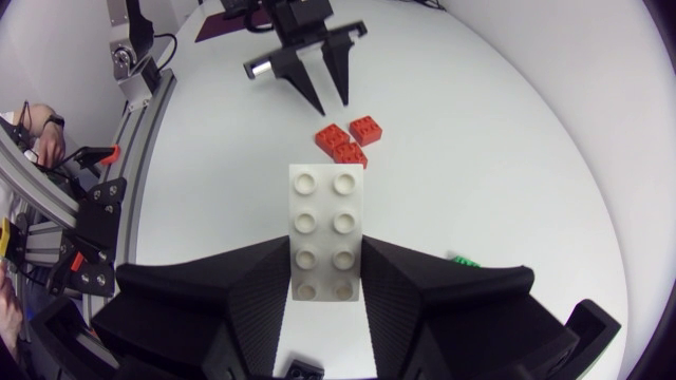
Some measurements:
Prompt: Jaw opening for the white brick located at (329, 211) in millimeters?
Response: 33 mm

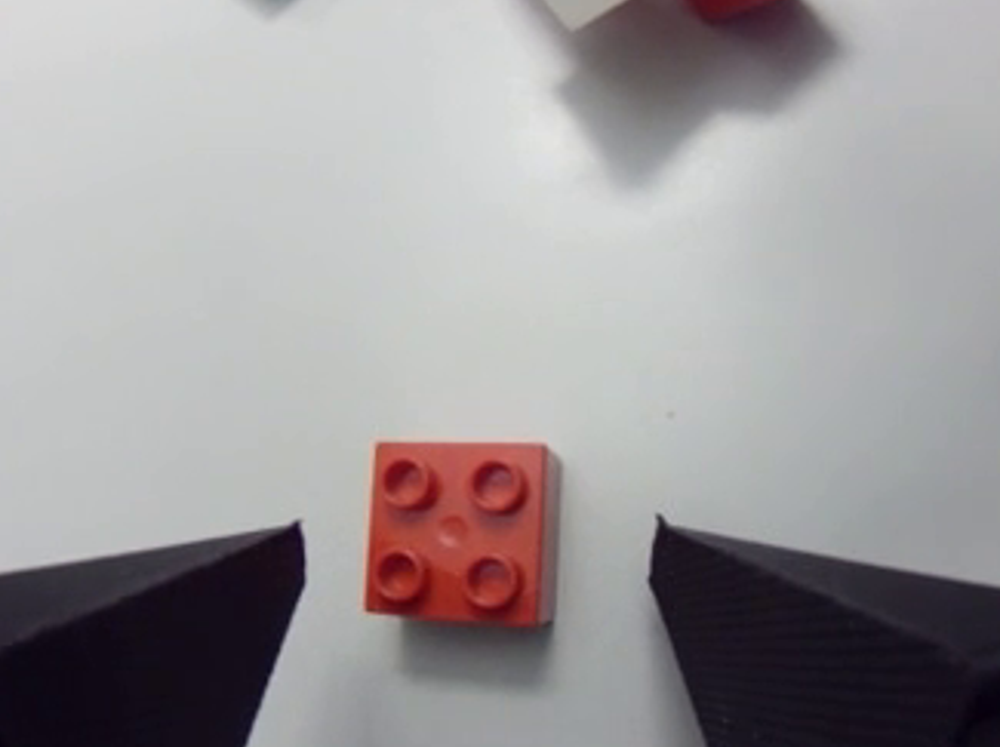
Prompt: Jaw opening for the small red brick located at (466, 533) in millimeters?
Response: 32 mm

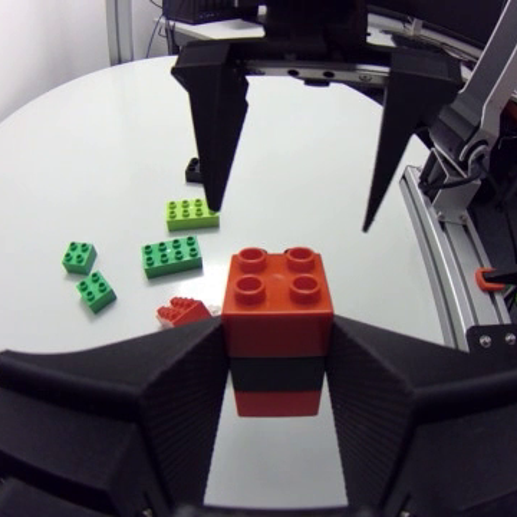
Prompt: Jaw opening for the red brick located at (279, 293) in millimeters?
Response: 31 mm

